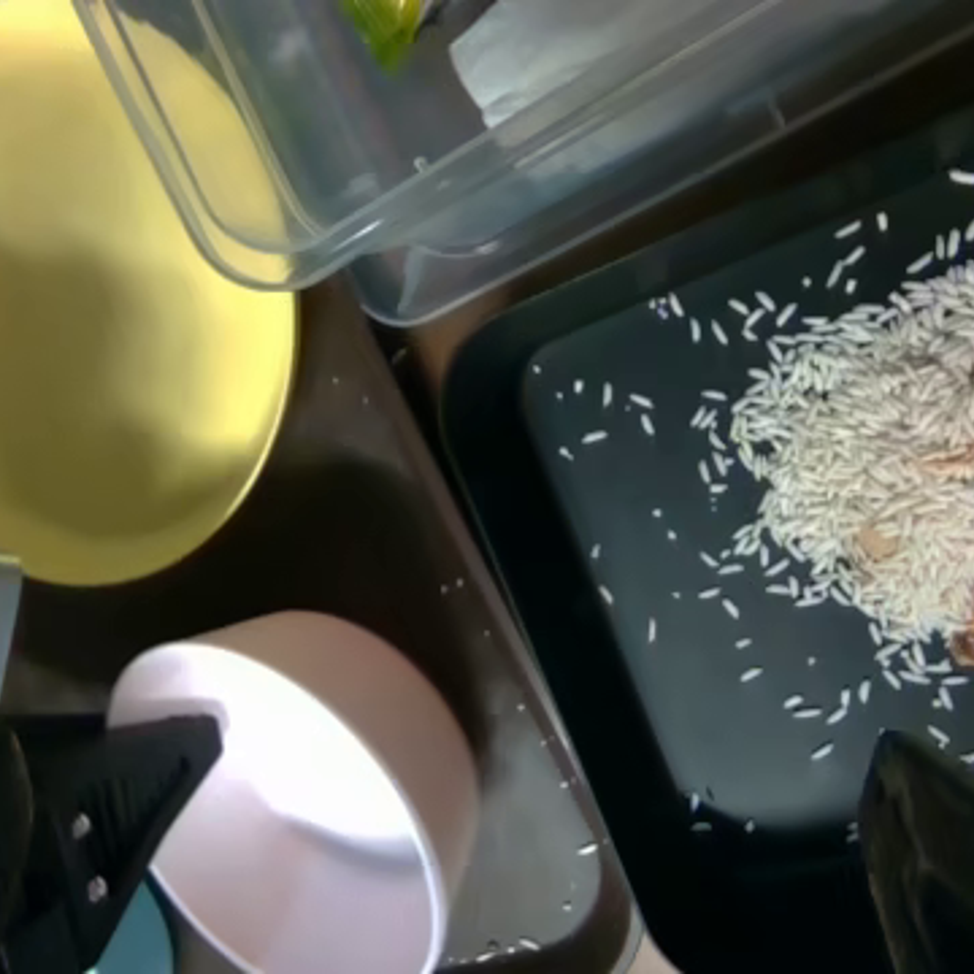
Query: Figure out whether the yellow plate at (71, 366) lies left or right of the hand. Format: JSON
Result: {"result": "left"}
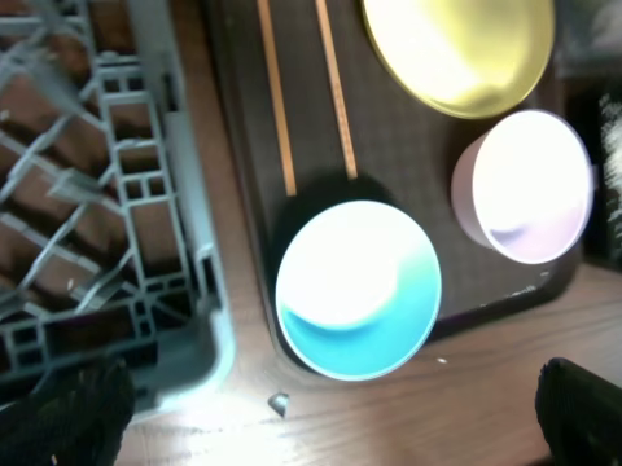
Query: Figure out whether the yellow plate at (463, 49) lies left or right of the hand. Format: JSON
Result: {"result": "right"}
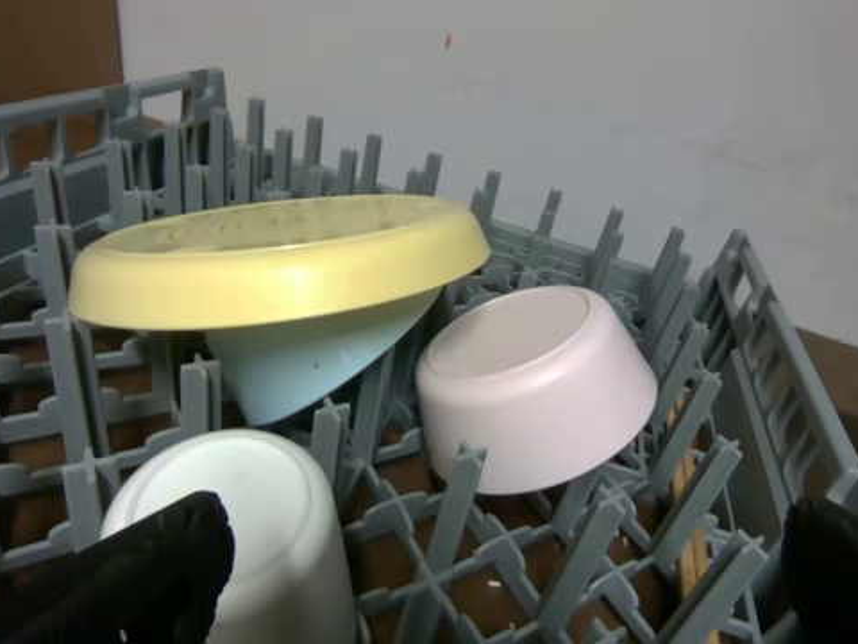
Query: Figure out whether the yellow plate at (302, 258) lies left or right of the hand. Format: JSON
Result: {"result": "left"}
